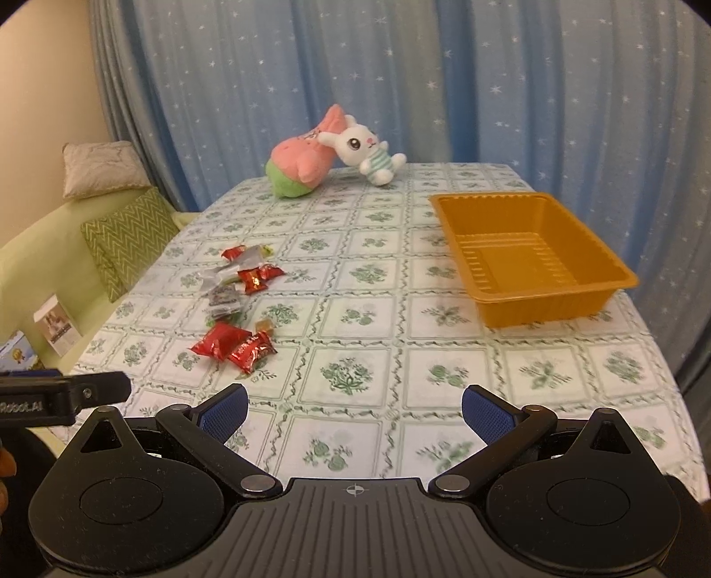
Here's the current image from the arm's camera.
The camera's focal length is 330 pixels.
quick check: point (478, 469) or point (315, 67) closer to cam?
point (478, 469)
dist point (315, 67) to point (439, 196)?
approx. 76.2 cm
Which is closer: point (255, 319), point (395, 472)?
point (395, 472)
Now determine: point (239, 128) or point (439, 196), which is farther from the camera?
point (239, 128)
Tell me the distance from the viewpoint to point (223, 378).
approx. 33.4 cm
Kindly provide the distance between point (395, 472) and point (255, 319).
approx. 25.7 cm
